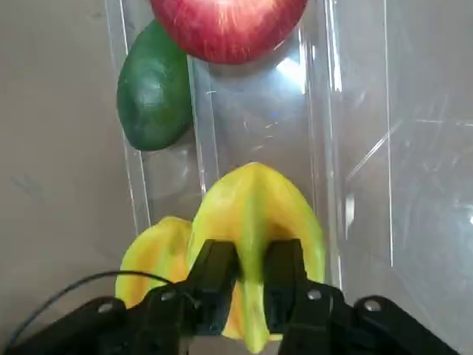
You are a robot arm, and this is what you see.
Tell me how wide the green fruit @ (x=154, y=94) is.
1.9in
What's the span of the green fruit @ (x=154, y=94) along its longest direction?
3.4in
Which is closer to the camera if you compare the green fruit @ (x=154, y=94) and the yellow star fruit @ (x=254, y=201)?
the yellow star fruit
